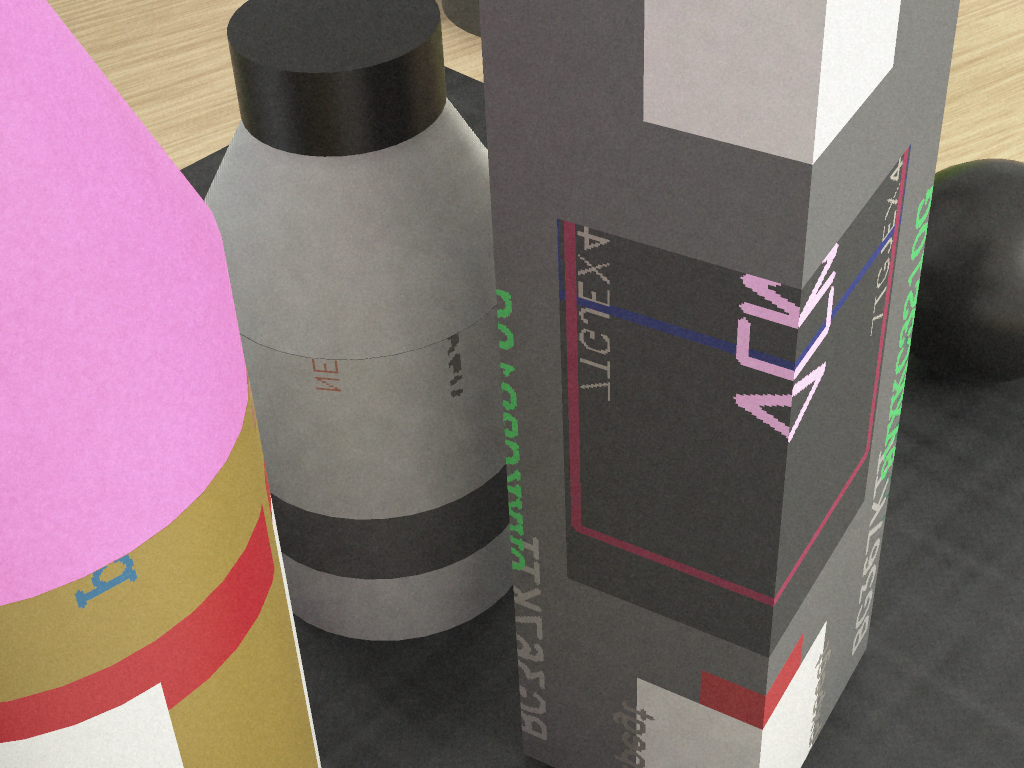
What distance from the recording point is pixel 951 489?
29.8 cm

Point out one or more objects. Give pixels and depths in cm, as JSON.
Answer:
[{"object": "ball", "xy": [973, 274], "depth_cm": 29.4}]

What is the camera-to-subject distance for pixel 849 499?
8.83 inches

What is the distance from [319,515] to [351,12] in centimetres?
7.9

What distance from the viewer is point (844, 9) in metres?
0.158

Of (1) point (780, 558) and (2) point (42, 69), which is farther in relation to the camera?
(1) point (780, 558)

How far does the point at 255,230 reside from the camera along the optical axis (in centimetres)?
23.3

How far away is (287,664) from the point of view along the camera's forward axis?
186mm

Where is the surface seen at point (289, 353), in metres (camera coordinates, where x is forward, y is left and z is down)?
(0.238, 0.033, -0.004)

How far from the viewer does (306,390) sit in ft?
0.793

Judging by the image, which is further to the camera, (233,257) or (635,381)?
(233,257)

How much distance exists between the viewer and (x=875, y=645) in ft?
0.886

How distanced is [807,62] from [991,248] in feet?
0.483

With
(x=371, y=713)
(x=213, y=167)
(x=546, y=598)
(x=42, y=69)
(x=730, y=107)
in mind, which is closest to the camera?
(x=42, y=69)

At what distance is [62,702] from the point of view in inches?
6.13

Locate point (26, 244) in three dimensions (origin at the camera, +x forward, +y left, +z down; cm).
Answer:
(13.5, 4.0, -1.2)

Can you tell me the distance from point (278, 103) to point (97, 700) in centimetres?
9.5

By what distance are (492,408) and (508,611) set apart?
4.3 centimetres
